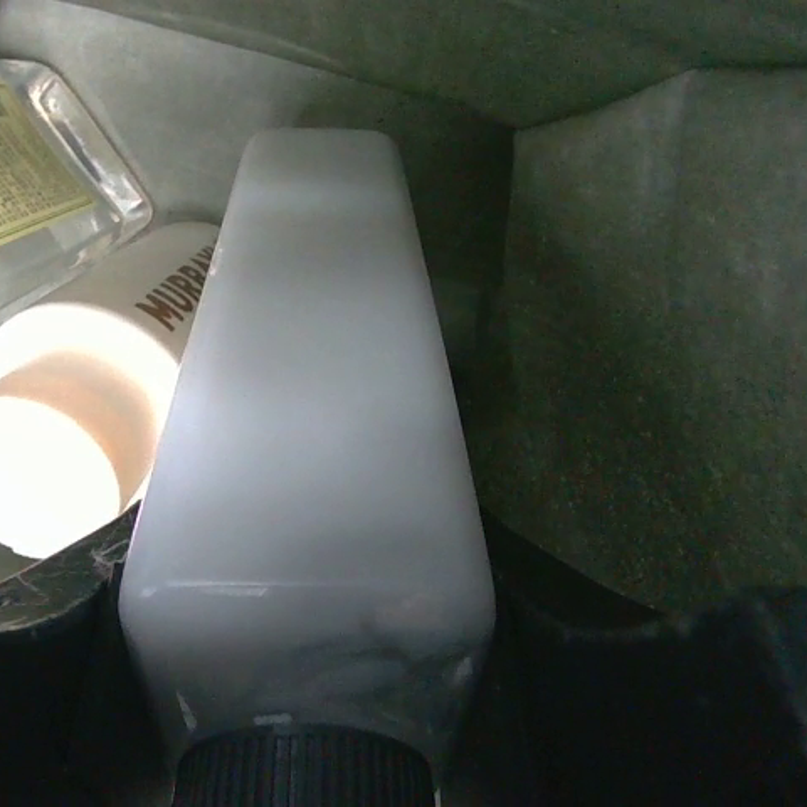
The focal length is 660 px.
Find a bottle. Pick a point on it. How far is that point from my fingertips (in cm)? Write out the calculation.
Where the fingertips would meet: at (308, 481), depth ~ 14.9 cm
Bottle: at (46, 454), depth ~ 15.4 cm
Ahead = object depth - fingertip depth = 15.4 - 14.9 = 0.5 cm
Right of the fingertips ~ -6.2 cm
Down from the fingertips ~ -0.6 cm
Distance = sqrt(ahead**2 + right**2 + down**2) = sqrt(0.5**2 + (-6.2)**2 + (-0.6)**2) = 6.2 cm
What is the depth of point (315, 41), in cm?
20.8
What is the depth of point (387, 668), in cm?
7.3
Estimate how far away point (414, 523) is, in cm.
7.9
